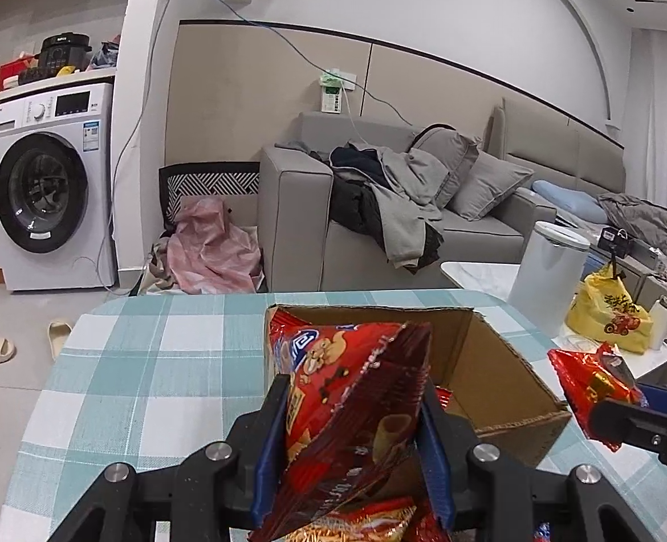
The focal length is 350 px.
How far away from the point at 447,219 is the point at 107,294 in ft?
6.693

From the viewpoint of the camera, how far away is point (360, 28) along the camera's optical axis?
2314 millimetres

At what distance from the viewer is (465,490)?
62 millimetres

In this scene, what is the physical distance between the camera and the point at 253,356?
1.601ft

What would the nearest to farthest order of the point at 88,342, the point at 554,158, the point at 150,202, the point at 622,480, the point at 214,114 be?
the point at 622,480
the point at 88,342
the point at 150,202
the point at 214,114
the point at 554,158

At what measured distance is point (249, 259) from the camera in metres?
2.011

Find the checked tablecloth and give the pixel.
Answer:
[146,369]

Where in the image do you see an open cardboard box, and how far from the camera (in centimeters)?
(499, 382), 34.0 centimeters

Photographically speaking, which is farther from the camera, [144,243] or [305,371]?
[144,243]

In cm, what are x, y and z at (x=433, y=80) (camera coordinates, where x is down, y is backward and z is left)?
(-160.7, -255.0, -80.4)

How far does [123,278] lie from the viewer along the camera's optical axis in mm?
1654

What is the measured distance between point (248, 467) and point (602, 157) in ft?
14.388

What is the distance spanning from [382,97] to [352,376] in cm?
288.2

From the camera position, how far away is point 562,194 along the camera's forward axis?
2.425 metres

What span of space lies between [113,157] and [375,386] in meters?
1.873

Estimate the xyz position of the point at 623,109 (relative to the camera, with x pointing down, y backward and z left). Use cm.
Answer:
(-209.2, -285.2, -348.3)

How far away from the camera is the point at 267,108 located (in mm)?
2452

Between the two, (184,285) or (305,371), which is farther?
(184,285)

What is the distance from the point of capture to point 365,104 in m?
2.572

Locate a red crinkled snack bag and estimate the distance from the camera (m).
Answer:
[356,415], 0.086 m
